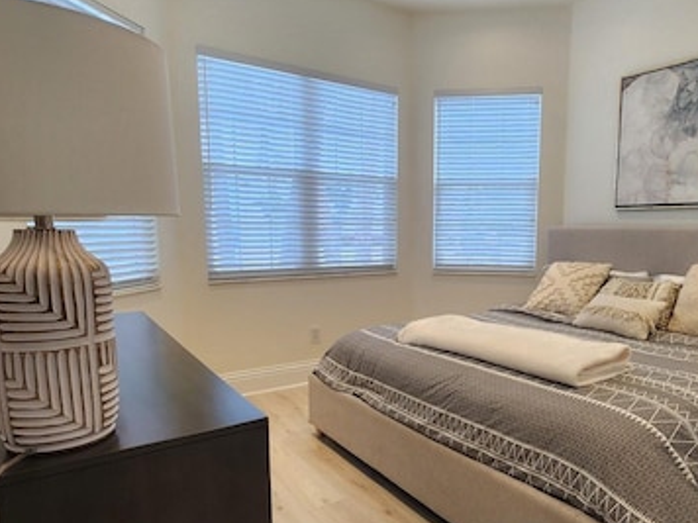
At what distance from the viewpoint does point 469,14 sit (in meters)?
3.98

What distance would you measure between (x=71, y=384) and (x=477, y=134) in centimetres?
368

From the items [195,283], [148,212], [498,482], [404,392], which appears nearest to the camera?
[148,212]

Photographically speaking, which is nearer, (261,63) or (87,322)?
(87,322)

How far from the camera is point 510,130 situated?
398cm

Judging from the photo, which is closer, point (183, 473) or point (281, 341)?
point (183, 473)

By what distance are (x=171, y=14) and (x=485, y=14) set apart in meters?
2.19

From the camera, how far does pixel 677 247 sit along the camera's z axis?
2.86 metres

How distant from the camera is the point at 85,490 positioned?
0.90 meters

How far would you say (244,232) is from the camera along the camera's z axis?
3709 millimetres

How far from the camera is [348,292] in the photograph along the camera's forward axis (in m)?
4.10

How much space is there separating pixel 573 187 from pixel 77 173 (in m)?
3.66

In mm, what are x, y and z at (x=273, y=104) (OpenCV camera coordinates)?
(-469, -1056, 3742)

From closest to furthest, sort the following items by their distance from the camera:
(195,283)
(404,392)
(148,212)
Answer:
1. (148,212)
2. (404,392)
3. (195,283)

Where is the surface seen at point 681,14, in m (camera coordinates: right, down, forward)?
(2.10, -1.55, 3.04)

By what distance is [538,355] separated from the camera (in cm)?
183

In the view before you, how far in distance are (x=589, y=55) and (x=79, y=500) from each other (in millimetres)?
3982

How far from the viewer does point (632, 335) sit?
2.35 meters

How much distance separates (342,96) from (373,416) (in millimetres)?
2548

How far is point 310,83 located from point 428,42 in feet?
3.44

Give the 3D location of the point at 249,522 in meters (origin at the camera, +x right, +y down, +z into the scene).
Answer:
(-0.18, 0.51, 1.01)

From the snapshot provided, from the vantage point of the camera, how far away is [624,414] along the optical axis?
55.7 inches

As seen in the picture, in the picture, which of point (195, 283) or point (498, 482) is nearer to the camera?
point (498, 482)
